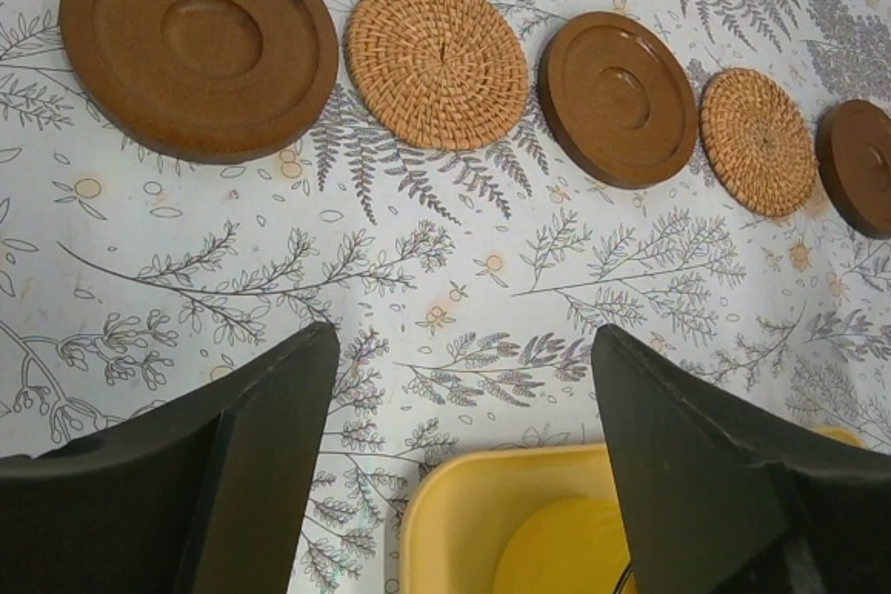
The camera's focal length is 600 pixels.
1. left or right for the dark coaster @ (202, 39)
That's left.
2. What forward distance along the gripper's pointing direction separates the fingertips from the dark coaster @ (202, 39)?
Still 0.155m.
